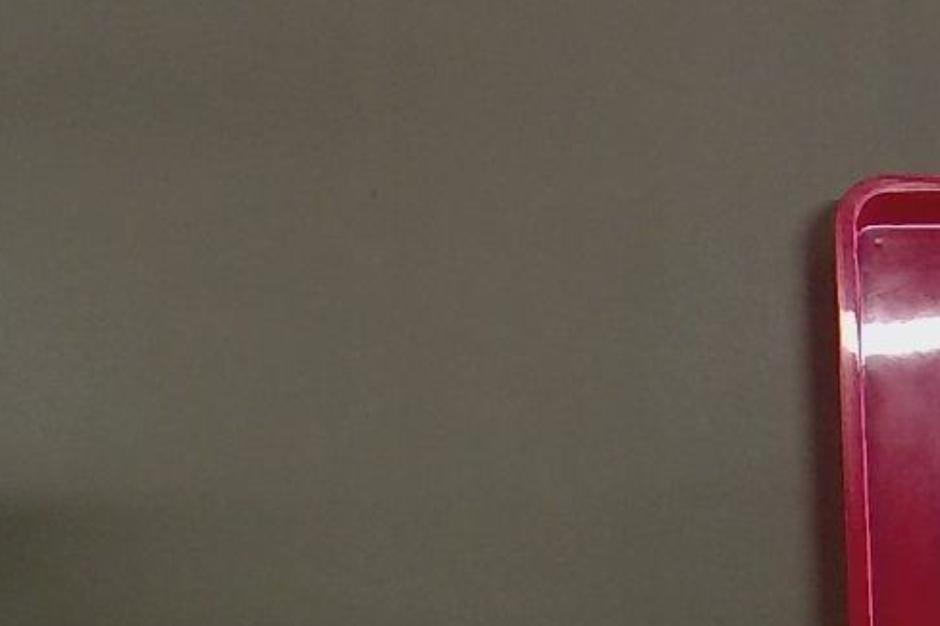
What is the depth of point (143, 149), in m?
0.882
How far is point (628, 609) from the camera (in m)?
0.850
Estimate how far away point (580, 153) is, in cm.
88.2
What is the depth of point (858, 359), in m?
0.842
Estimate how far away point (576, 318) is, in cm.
87.0
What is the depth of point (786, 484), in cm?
85.4
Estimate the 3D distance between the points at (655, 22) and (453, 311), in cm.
24.0
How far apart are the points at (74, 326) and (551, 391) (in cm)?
31.8
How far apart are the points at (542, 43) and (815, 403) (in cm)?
30.1
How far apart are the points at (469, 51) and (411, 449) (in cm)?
27.3
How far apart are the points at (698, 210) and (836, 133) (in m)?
0.106
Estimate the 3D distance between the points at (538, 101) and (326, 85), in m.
0.142
